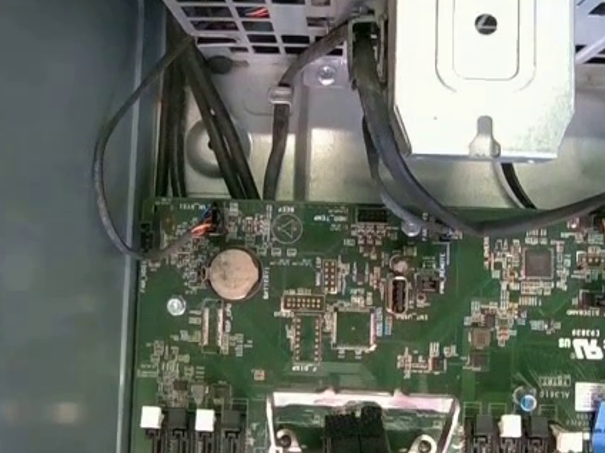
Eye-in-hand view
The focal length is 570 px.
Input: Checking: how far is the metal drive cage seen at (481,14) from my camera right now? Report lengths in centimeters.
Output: The camera is 14.8 cm from the metal drive cage seen at (481,14).
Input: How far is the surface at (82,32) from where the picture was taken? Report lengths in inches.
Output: Maybe 7.1 in.
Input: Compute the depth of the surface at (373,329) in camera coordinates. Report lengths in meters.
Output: Roughly 0.229 m from the viewpoint.
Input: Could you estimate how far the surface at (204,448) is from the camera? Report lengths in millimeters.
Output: Roughly 227 mm from the viewpoint.
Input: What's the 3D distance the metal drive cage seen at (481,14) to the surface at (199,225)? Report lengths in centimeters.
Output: Approximately 12.1 cm.
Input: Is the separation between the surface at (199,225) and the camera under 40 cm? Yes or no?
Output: Yes
